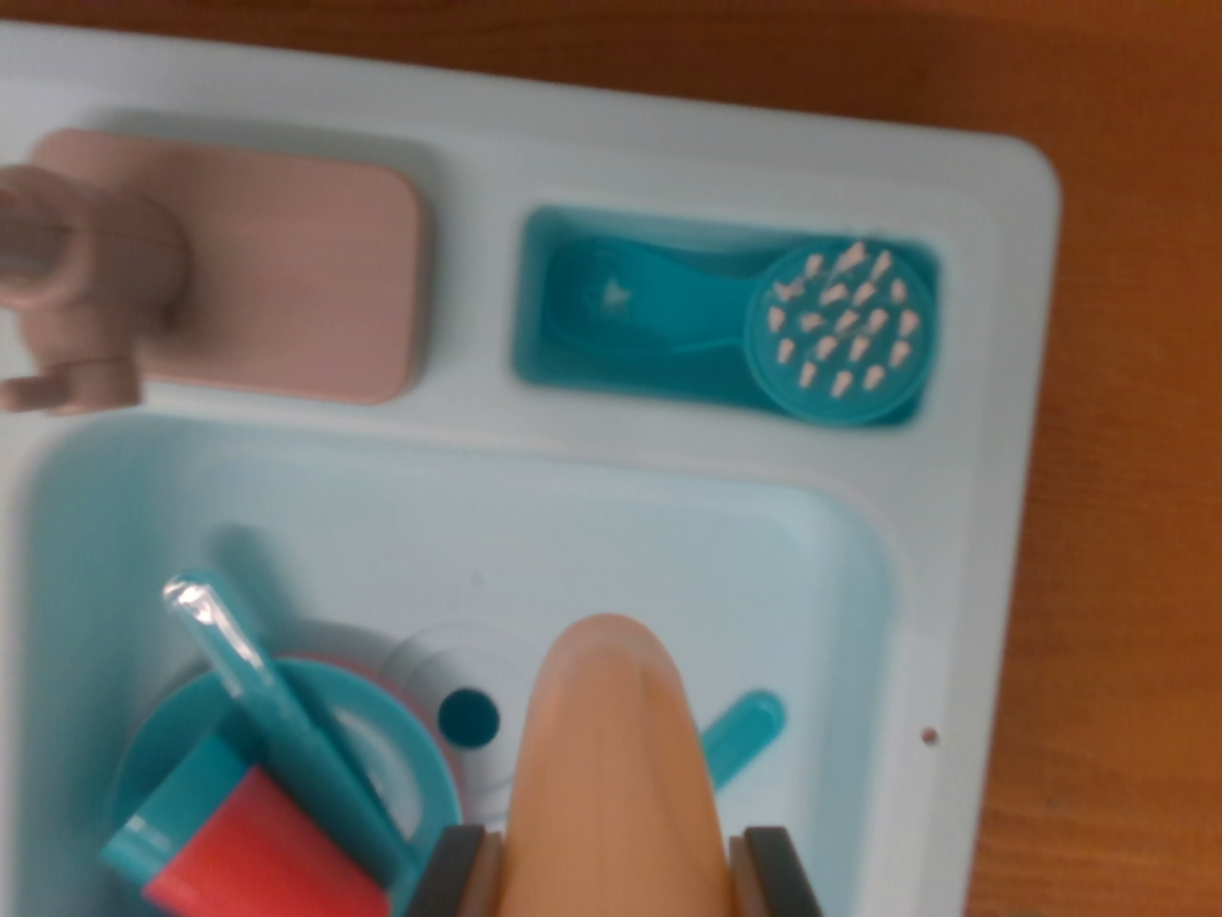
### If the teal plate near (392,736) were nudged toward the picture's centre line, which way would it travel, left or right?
right

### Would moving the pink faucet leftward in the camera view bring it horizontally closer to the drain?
no

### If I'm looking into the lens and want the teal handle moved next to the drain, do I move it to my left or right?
right

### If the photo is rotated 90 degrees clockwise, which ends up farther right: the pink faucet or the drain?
the pink faucet

